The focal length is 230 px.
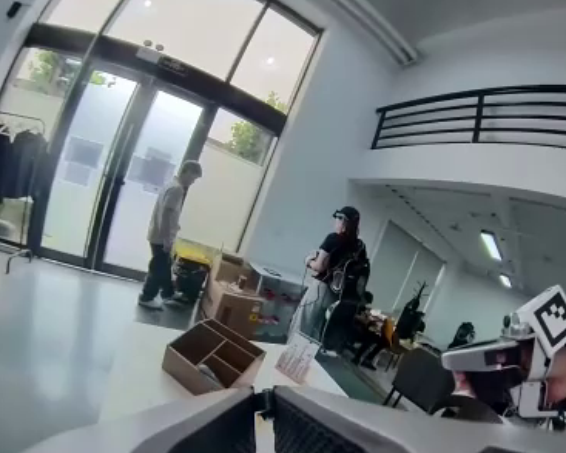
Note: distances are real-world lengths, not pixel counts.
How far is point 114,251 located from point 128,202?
637 millimetres

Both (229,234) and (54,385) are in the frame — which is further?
(229,234)

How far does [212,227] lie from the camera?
9.779 feet

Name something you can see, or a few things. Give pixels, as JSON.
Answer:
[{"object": "box", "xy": [212, 352]}]

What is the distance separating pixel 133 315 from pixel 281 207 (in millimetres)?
2168

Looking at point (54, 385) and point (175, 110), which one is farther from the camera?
point (175, 110)

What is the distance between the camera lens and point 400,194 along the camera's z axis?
4.081 meters

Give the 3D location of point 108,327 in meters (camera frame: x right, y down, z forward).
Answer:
(-1.461, 0.796, 1.511)

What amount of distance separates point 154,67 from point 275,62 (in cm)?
160.8

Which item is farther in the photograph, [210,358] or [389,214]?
[389,214]

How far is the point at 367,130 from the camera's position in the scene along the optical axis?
3.633 m

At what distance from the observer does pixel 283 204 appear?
311.3 cm

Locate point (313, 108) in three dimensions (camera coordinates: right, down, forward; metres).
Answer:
(0.436, -1.637, 3.179)

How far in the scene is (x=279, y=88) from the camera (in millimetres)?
3199

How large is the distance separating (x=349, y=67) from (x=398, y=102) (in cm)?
96.1

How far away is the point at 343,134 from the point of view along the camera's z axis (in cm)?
343.2

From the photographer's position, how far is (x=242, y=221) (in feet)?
10.409

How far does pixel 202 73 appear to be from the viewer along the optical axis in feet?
8.737
